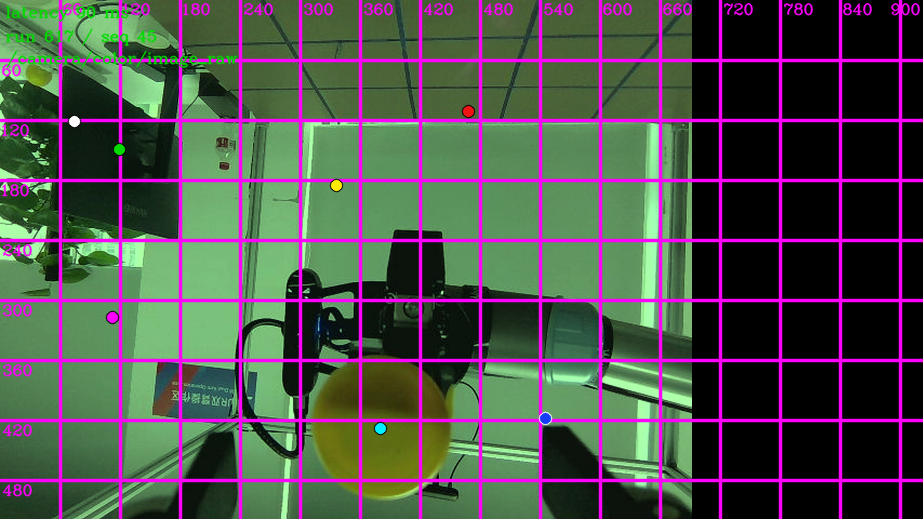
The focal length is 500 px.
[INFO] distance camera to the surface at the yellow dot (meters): 2.66
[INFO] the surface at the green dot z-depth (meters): 1.25
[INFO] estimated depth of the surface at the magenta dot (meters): 2.86
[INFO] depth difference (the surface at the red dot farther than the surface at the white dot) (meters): 0.25
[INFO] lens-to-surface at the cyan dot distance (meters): 0.15
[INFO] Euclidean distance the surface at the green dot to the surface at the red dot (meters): 0.91
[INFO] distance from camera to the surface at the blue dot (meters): 2.26
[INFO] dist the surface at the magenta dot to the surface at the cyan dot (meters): 3.04
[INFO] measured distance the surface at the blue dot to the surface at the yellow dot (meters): 1.52
